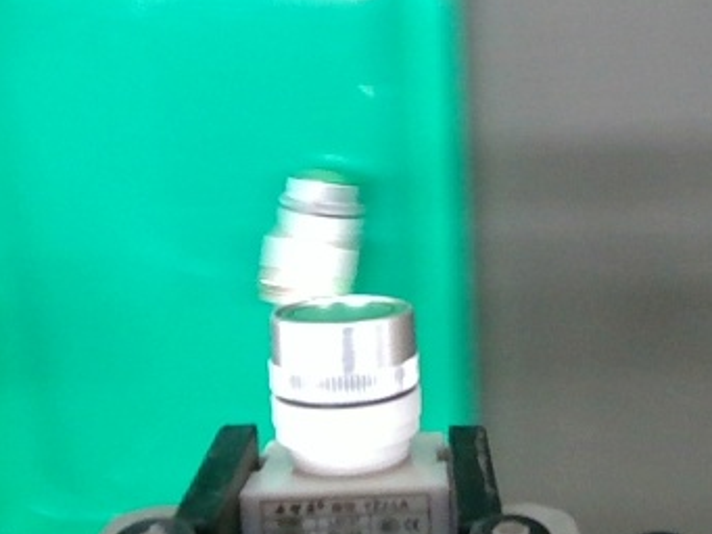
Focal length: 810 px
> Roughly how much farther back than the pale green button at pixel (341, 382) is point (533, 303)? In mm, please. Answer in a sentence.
Seen from the camera, point (533, 303) lies further off than the pale green button at pixel (341, 382) by about 247 mm.
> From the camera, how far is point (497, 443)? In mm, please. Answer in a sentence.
From the look of it, point (497, 443) is 416 mm from the camera.
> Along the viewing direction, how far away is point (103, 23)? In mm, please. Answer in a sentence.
The camera sees point (103, 23) at a depth of 373 mm.
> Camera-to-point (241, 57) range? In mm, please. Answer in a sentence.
The distance between the lens and point (241, 57) is 369 mm.
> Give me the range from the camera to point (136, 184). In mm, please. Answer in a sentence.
The camera sees point (136, 184) at a depth of 396 mm.
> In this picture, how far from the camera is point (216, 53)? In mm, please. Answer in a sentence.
Looking through the camera, point (216, 53) is about 370 mm away.
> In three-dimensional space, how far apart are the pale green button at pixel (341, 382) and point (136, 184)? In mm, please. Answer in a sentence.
The pale green button at pixel (341, 382) and point (136, 184) sit about 281 mm from each other.
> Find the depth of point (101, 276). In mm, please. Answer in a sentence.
The distance between the camera and point (101, 276) comes out to 414 mm.
